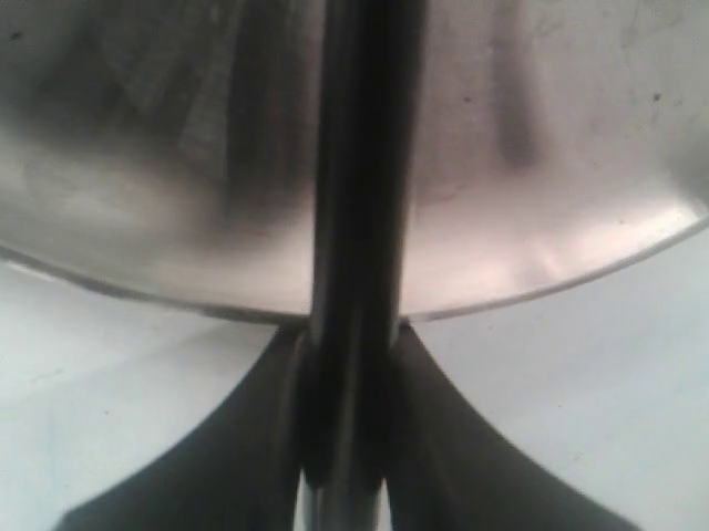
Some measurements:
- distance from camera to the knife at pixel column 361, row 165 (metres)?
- 0.102 metres
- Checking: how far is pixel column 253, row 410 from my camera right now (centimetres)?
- 8.6 centimetres
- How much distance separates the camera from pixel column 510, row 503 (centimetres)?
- 6.6 centimetres
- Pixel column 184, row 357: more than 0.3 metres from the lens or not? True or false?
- False
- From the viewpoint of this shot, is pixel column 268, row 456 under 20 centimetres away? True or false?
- True
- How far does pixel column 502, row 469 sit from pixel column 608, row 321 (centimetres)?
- 10.5 centimetres
